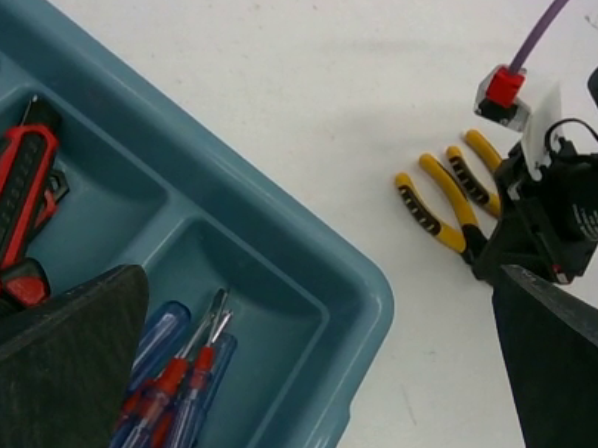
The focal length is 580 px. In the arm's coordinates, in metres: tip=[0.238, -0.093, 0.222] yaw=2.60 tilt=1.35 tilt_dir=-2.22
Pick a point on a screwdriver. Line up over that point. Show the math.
Screwdriver: pixel (191, 408)
Going straight down, the gripper lands at: (159, 385)
Gap right in the image ≈ 0.018 m
Gap up in the image ≈ -0.011 m
Image right, in the arm's axes = (cos(yaw), sin(yaw)) = (cos(2.60), sin(2.60)) = (-0.857, 0.516)
Image up, in the arm's axes = (-sin(yaw), cos(yaw)) = (-0.516, -0.857)
Move = gap right × image right + gap up × image up = 0.018 × (-0.857, 0.516) + (-0.011) × (-0.516, -0.857) = (-0.010, 0.019) m
New position = tip + move = (0.238, -0.093) + (-0.010, 0.019) = (0.228, -0.074) m
Distance to move = √((-0.010)² + 0.019²) = 0.021 m
Lined up to begin with (within 0.02 m)? 0.021 ≥ 0.02, so no
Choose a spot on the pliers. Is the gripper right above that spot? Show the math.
Pliers: pixel (465, 238)
Going straight down, the gripper lands at: (159, 385)
Gap right in the image ≈ 0.243 m
Gap up in the image ≈ 0.141 m
Image right, in the arm's axes = (cos(yaw), sin(yaw)) = (cos(2.60), sin(2.60)) = (-0.857, 0.516)
Image up, in the arm's axes = (-sin(yaw), cos(yaw)) = (-0.516, -0.857)
Move = gap right × image right + gap up × image up = 0.243 × (-0.857, 0.516) + 0.141 × (-0.516, -0.857) = (-0.281, 0.005) m
New position = tip + move = (0.238, -0.093) + (-0.281, 0.005) = (-0.043, -0.088) m
Distance to move = √((-0.281)² + 0.005²) = 0.281 m
Lined up (within 0.02 m)? 0.281 ≥ 0.02, so no
